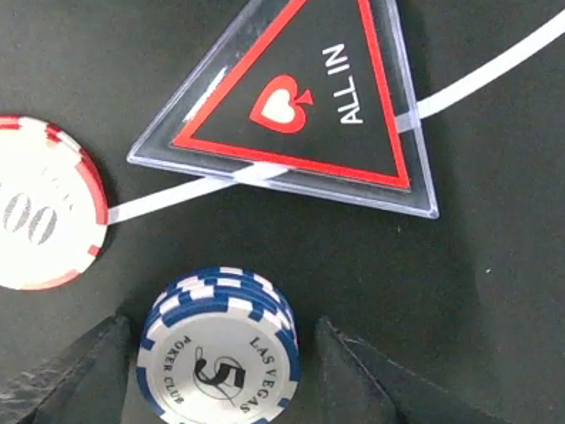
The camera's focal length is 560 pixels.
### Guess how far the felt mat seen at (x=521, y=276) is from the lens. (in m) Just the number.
0.151

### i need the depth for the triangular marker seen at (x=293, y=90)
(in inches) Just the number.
4.7

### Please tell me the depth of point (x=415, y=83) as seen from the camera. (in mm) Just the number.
131

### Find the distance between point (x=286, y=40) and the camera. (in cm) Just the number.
11.7

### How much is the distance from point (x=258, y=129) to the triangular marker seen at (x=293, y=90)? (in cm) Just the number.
1.1

